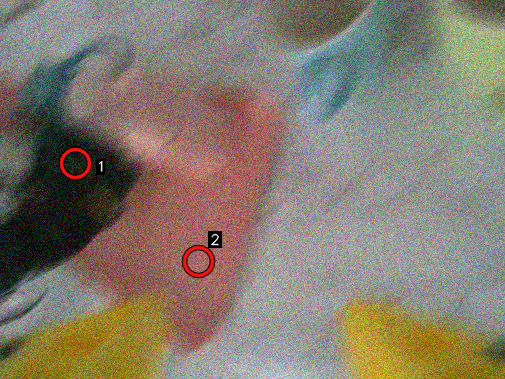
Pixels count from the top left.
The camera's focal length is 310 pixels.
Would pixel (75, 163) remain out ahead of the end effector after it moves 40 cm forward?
no

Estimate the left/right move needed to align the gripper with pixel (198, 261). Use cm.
It comes to 6.1 cm to the left.

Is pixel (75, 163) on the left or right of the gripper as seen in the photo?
Pretty sure it's left.

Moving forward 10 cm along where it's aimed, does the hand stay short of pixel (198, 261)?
yes

